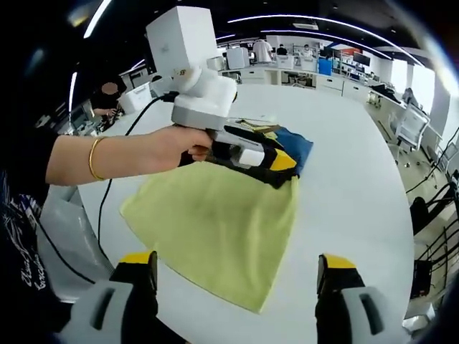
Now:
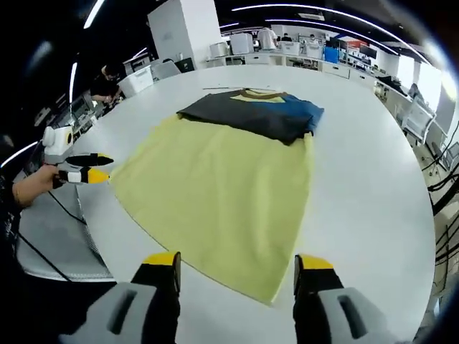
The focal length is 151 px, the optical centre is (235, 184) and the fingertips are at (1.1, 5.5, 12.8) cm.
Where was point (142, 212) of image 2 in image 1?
[157, 245]
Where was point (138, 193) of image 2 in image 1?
[152, 228]
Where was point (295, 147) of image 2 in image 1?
[282, 190]
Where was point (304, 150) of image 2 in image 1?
[290, 193]
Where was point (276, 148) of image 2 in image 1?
[267, 189]
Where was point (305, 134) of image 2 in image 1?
[292, 177]
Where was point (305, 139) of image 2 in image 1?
[292, 182]
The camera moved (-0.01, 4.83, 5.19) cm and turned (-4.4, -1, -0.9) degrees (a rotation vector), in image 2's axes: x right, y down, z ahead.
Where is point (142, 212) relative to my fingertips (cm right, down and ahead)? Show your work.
In image 1: (157, 245)
Lens distortion: significant, but it mostly cancels in the depth
Corrected for the turn = (157, 245) rotated by (4.4, 1, 0.9) degrees = (162, 230)
Shift in x = 162 - 142 = 20 px
Pixels from centre = 162 - 235 = -73 px
Depth = (focal length * move right - pixels from centre * move ahead) / shift = (151 * (-0.01) - (-73) * 5.19) / 20 = (-1.51 - (-378.87)) / 20 = 377.36 / 20 = 18.9 cm
Right of the camera ~ -13.7 cm
Down from the camera ~ 4.2 cm
Offset = (right, down, depth) - fingertips = (-13.7, 4.2, 18.9) - (1.1, 5.5, 12.8) = (-14.8, -1.3, 6.1) cm
Between the fingers? no
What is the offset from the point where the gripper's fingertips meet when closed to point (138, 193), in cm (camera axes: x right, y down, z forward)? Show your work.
In image 1: (152, 228)
Lens distortion: too large to triangulate
Depth by eye ~ 20.6 cm
Right of the camera ~ -15.5 cm
Down from the camera ~ 1.6 cm
Offset = (right, down, depth) - fingertips = (-15.5, 1.6, 20.6) - (1.1, 5.5, 12.8) = (-16.6, -3.9, 7.8) cm
Between the fingers? no
